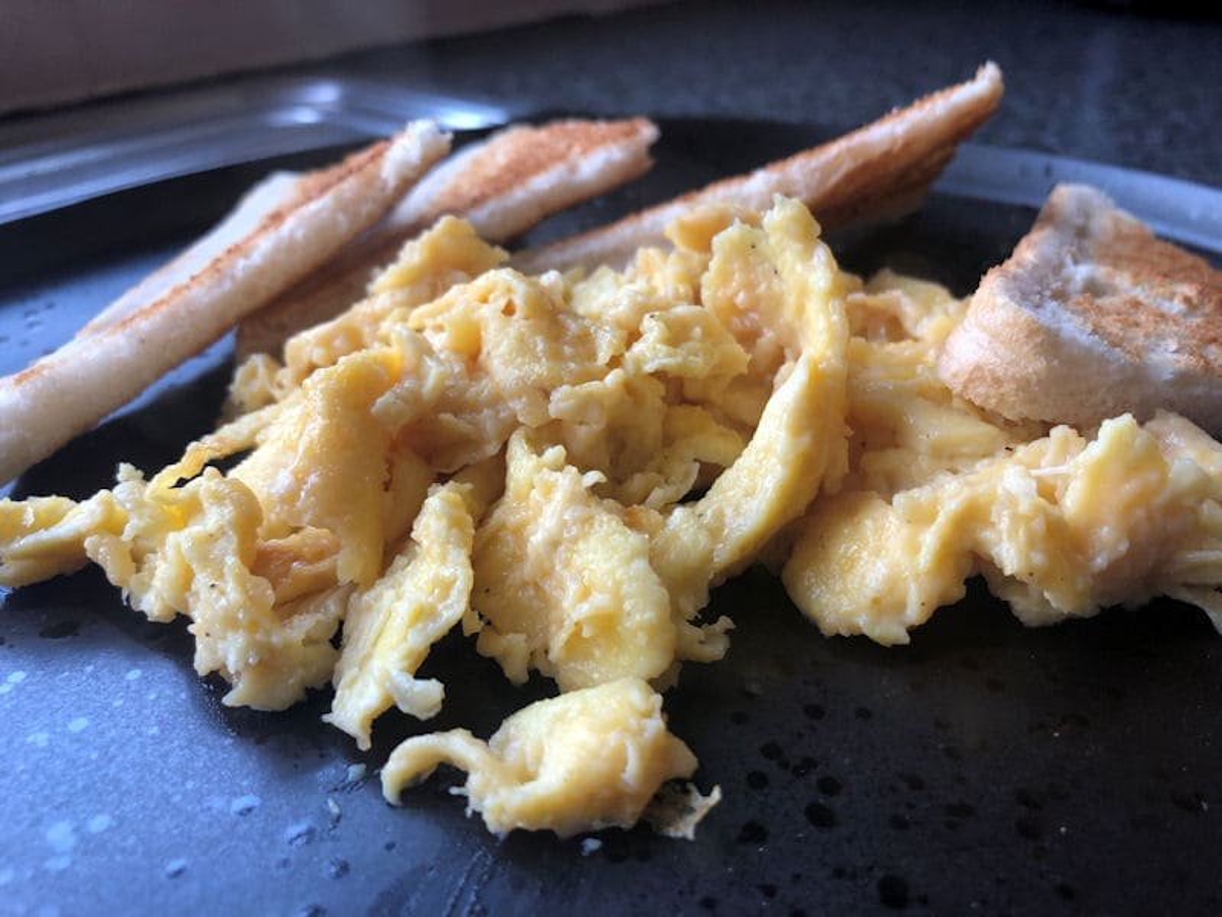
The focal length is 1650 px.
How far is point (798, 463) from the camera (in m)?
0.244
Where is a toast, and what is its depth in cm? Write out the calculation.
Position in the image: (814, 178)
Edge pixels: (521, 269), (993, 109)
Size in the image = √((993 - 521)² + (269 - 109)²) = 498 px
Physical size ≈ 9.5 cm
Distance = focal length × physical size / size in the image = 1650 × 9.5 / 498 = 31.5 cm
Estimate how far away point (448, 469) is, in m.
0.255
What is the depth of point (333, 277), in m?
0.319
